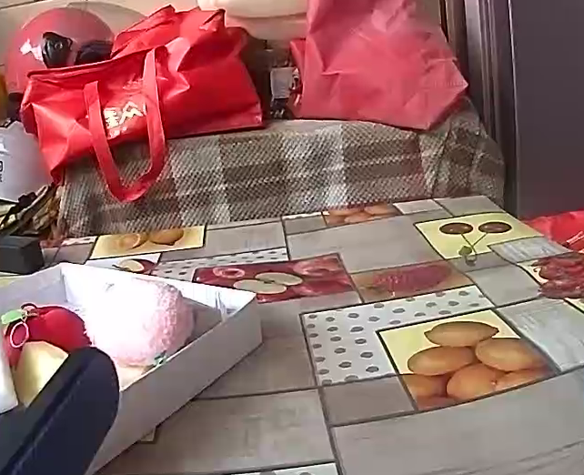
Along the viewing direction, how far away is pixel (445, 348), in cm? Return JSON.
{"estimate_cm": 39.9}
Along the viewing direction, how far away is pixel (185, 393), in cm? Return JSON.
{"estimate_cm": 35.8}
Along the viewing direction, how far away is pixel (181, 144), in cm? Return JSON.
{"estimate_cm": 88.9}
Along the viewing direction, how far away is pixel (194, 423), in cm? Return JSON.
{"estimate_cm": 34.0}
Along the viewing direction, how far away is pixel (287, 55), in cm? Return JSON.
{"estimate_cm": 103.3}
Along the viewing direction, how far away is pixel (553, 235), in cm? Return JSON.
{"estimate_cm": 83.0}
